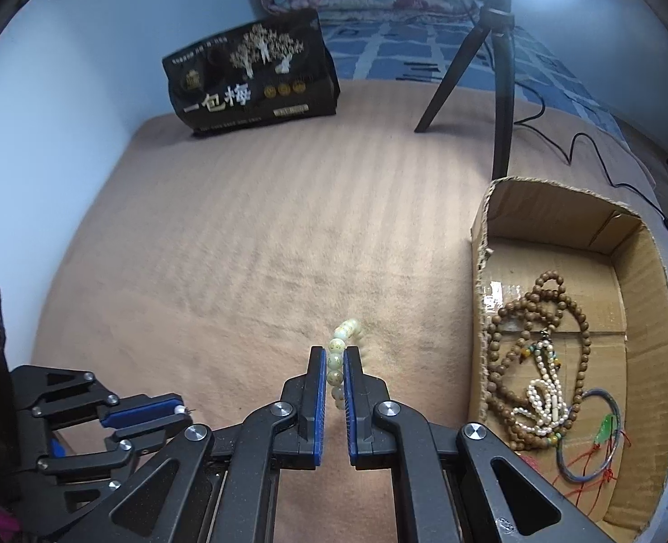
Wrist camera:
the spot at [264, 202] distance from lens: 0.269 meters.
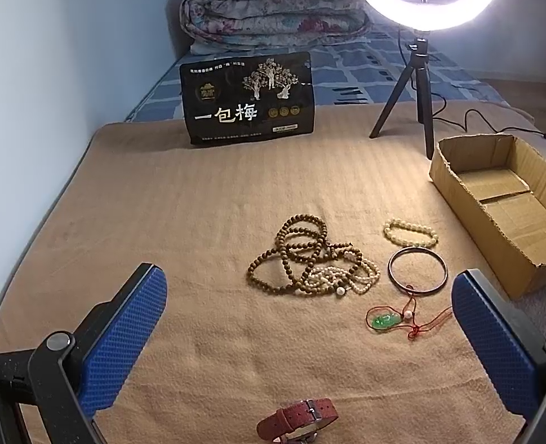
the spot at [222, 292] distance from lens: 0.384 meters.
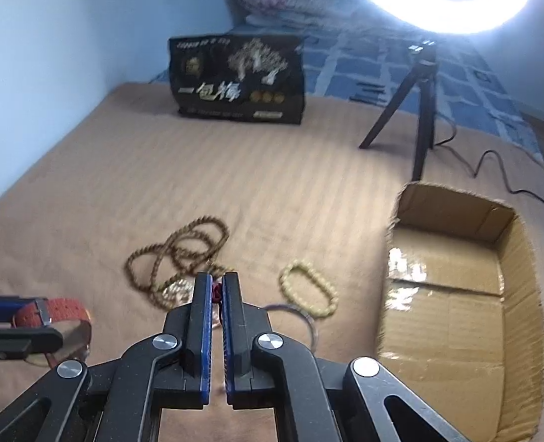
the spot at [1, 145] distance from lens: 0.395 meters.
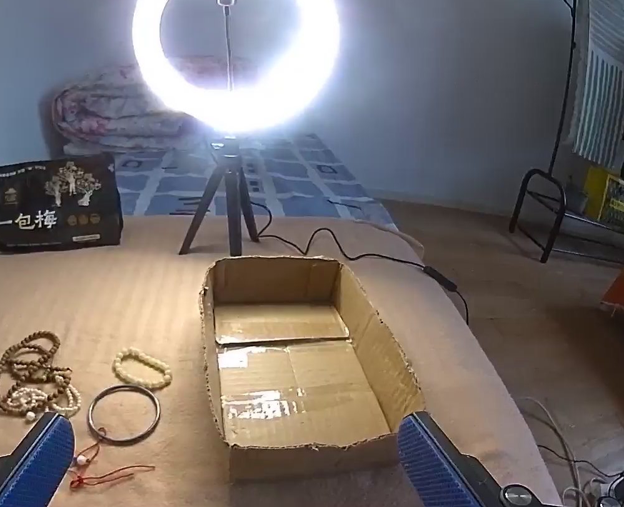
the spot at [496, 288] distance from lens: 1.330 meters.
